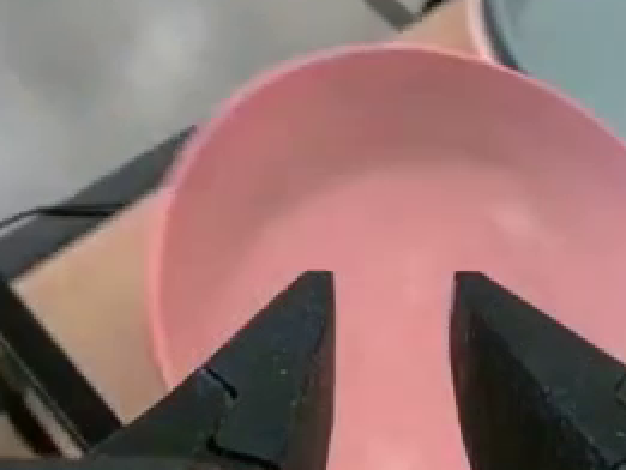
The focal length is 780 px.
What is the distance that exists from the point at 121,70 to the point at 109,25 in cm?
12.5

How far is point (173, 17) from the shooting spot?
165.5 centimetres

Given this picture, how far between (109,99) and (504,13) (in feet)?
4.246

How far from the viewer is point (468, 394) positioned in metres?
0.094

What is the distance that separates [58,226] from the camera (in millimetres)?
845

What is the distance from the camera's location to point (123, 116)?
4.972 ft

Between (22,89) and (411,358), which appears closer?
(411,358)

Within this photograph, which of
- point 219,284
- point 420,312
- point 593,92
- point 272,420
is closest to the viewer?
point 272,420

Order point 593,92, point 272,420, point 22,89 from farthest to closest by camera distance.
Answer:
point 22,89 > point 593,92 > point 272,420

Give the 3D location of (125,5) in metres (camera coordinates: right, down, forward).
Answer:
(-0.401, -0.492, 1.640)

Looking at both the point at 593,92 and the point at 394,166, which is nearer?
the point at 394,166

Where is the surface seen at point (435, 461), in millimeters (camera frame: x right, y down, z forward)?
(42, 76, 268)

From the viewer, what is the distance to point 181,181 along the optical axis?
9.72 inches

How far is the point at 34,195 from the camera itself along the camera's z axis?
1.398 meters

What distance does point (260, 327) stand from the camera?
0.086 m

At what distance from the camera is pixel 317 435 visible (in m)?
0.078

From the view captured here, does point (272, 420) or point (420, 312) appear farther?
point (420, 312)

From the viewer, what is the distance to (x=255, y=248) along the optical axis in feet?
0.910

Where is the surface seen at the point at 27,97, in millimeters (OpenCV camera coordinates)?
(-548, -267, 1488)

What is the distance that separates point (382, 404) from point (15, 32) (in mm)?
1494

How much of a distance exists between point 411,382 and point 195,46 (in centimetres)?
145.3

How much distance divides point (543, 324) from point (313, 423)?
0.029 metres

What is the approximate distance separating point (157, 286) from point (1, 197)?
1.262 meters
